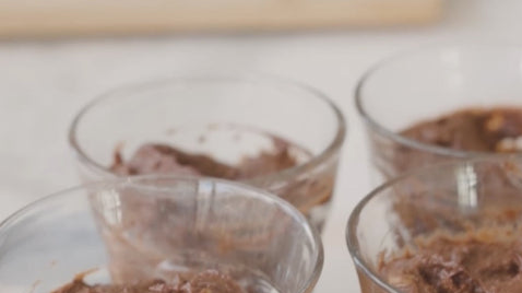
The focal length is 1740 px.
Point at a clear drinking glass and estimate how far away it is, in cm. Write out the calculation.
Pixel: (222, 135)
Edge pixels: (82, 108), (337, 159)
Size in pixels = sqrt((337 - 82)^2 + (159 - 108)^2) = 260 px
Physical size: about 8.3 cm
Distance from the camera = focal length * physical size / size in pixels = 1740 * 8.3 / 260 = 55.5 cm
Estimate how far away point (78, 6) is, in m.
0.751
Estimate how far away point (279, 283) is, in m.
0.459
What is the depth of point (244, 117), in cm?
56.8
